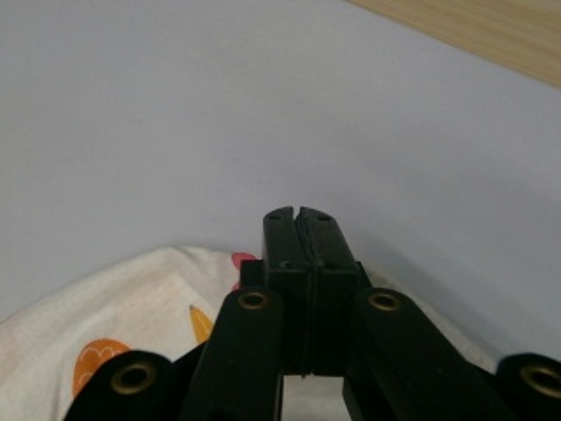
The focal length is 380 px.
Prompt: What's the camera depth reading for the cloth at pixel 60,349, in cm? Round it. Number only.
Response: 14

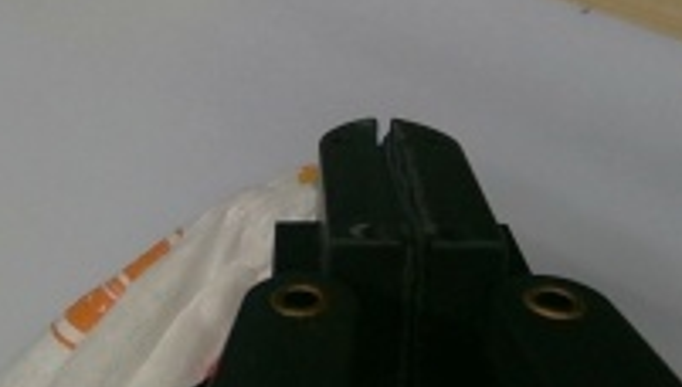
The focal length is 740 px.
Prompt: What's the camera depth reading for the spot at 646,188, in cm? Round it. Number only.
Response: 19

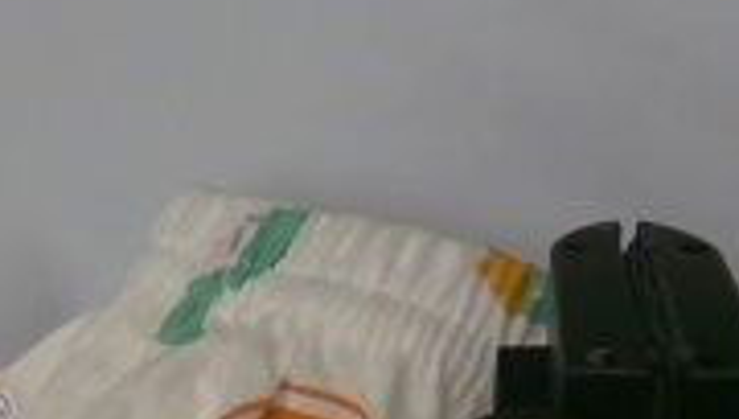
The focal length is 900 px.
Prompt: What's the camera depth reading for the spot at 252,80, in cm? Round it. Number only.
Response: 21

